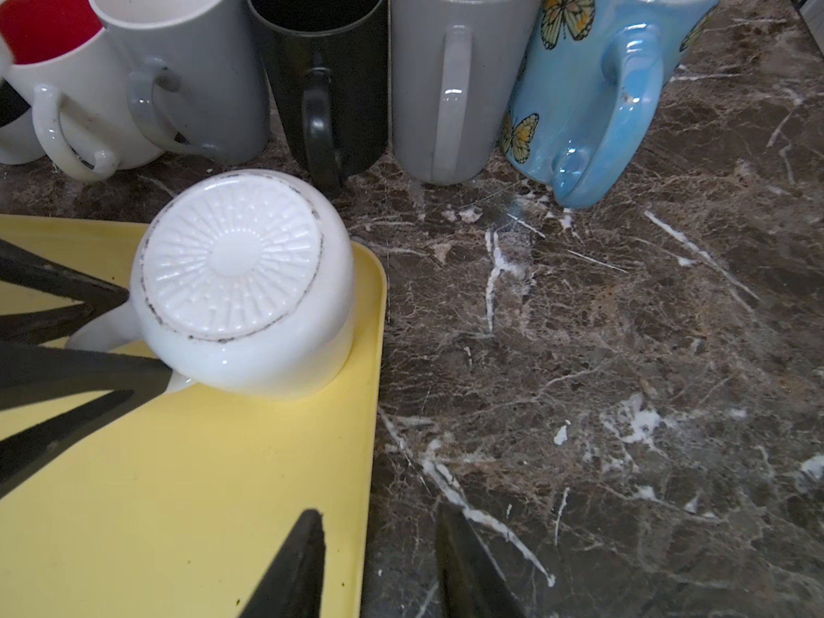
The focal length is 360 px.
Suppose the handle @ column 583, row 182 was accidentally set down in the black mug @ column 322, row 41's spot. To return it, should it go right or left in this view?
Right
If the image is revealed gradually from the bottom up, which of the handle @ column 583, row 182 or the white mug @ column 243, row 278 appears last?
The handle
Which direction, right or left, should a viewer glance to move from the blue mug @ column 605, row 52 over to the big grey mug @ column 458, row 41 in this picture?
Left
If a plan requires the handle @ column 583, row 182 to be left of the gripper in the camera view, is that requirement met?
No
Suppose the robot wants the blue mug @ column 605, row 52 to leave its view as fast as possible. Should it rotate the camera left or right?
Left
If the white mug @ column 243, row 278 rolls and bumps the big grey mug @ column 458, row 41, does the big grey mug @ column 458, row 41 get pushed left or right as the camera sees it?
Right
